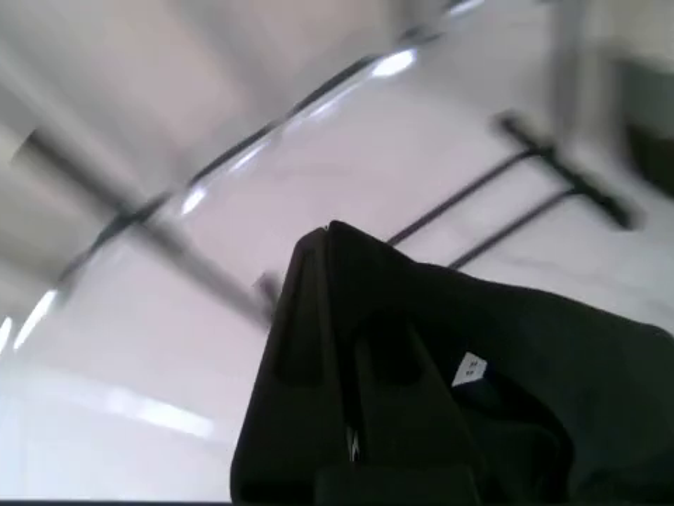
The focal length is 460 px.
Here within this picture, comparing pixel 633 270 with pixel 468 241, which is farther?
pixel 468 241

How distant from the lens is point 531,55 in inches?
49.31

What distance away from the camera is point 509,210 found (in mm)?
1064

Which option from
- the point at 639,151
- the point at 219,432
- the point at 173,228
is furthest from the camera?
the point at 173,228

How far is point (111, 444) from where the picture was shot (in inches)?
43.91

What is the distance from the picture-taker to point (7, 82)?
1.008m

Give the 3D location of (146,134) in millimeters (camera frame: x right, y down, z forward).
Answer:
(-566, -354, 1305)

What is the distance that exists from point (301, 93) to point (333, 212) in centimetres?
44.9

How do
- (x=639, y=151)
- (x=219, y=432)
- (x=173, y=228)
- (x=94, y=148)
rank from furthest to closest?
(x=173, y=228) > (x=94, y=148) > (x=219, y=432) > (x=639, y=151)

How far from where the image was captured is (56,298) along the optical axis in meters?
1.426

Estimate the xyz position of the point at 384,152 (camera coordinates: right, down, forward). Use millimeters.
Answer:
(125, -275, 1271)

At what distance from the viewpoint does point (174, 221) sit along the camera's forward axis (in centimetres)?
143.4

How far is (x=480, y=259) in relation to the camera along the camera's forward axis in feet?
3.387

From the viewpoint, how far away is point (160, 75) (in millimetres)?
1227

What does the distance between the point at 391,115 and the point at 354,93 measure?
174mm

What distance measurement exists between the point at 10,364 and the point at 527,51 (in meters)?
1.804

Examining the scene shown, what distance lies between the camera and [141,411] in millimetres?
1136

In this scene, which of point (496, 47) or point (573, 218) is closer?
point (573, 218)

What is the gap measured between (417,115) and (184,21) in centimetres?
66.9

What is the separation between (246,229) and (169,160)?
0.344 meters

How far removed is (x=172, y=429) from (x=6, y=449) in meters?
0.585

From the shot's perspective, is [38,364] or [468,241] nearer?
[468,241]

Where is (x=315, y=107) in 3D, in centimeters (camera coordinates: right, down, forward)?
(-7.2, -45.9, 144.1)
